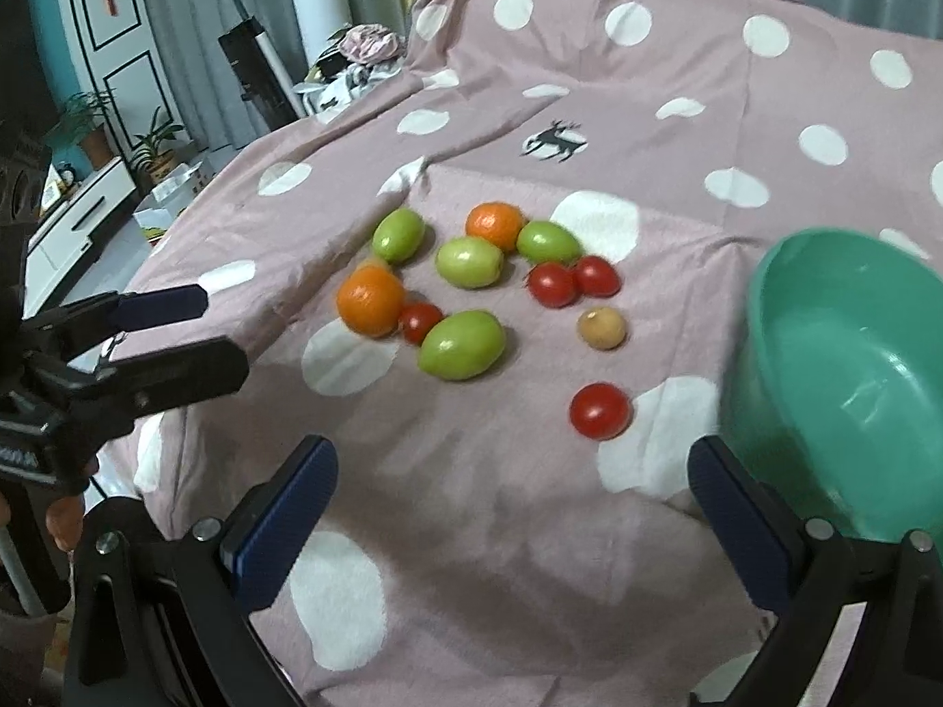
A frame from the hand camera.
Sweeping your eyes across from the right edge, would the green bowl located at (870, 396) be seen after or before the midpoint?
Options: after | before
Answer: before
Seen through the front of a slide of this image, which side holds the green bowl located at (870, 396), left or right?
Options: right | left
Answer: right
